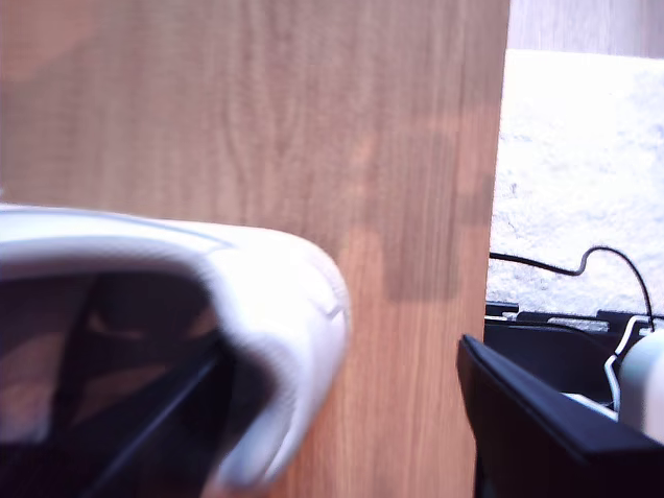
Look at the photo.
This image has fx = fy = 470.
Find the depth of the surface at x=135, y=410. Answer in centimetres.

9.1 cm.

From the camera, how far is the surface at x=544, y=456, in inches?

3.4 in.

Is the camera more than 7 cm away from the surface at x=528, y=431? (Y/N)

Y.

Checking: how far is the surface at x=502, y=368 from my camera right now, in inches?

4.3 in.

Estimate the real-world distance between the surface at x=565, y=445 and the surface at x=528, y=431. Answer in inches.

0.5 in.

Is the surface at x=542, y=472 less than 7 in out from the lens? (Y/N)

Y.

